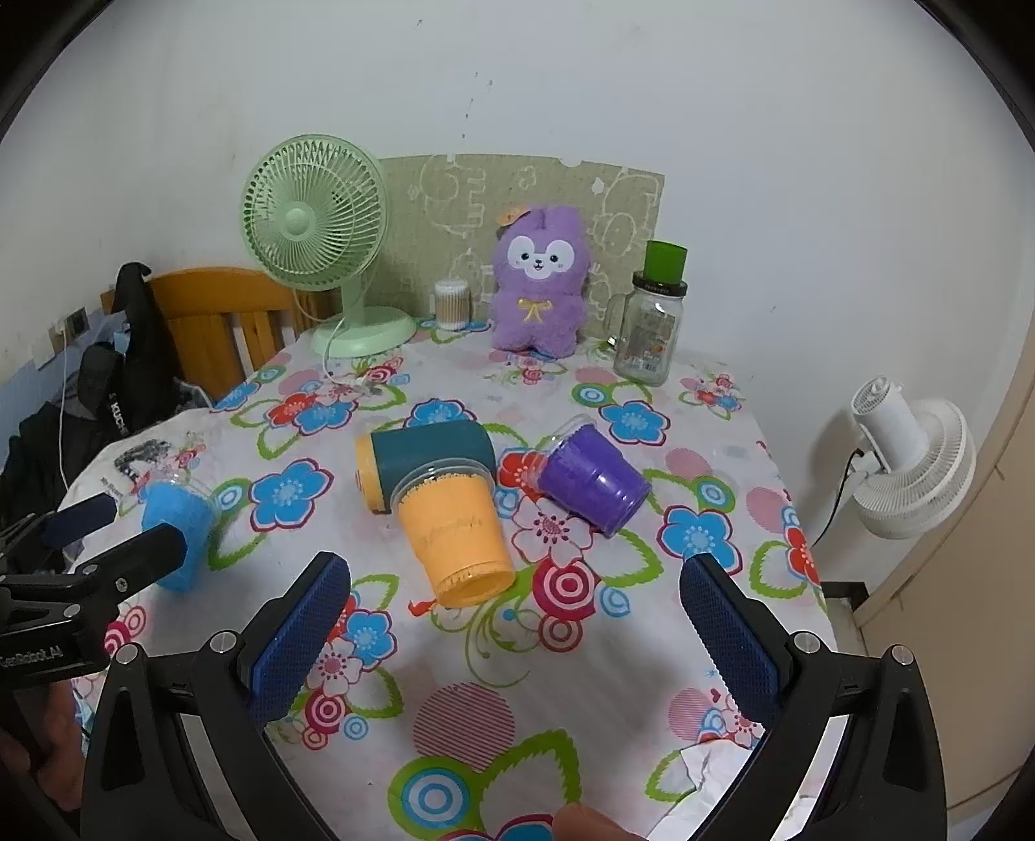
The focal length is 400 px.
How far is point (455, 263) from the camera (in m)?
0.605
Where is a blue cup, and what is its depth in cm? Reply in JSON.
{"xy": [178, 503], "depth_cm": 22.7}
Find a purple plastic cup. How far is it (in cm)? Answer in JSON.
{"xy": [580, 471], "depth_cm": 29.6}
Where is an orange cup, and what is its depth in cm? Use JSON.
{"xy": [444, 503], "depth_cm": 24.8}
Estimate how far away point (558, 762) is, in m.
0.173
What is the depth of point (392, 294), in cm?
65.1
